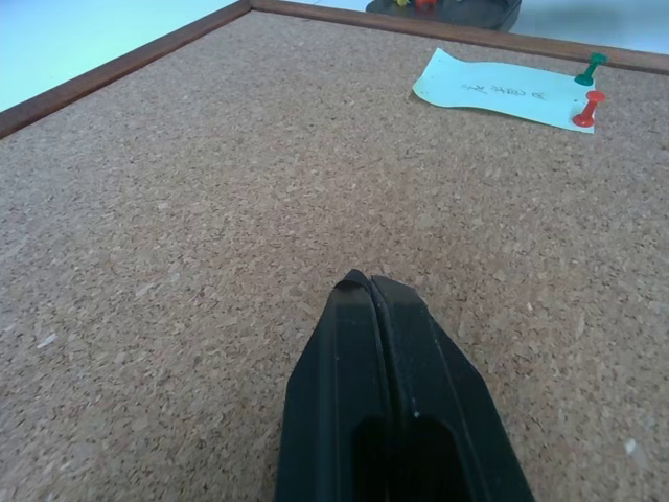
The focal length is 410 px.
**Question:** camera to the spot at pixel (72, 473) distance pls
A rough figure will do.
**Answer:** ~8cm

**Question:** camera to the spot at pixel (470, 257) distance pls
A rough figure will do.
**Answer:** ~12cm

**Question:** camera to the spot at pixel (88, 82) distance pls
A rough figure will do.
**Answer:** ~20cm

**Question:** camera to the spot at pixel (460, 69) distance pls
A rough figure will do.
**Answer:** ~20cm

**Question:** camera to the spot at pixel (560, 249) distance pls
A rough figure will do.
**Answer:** ~12cm

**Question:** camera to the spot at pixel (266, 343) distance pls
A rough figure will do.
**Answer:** ~10cm

